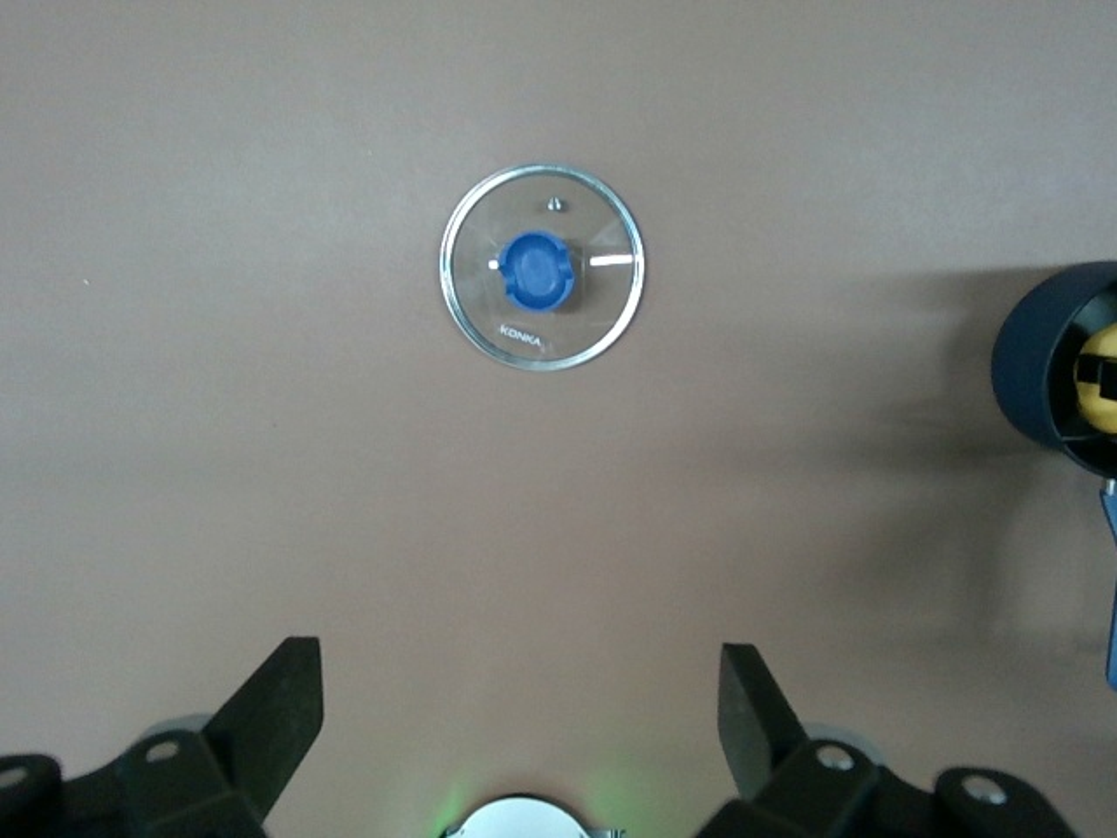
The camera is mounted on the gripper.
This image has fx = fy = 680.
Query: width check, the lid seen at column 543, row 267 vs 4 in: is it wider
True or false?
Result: true
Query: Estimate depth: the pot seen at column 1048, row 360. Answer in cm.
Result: around 49.6 cm
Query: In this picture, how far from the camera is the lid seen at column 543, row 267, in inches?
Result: around 20.7 in
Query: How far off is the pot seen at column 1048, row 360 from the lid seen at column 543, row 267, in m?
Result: around 0.382 m
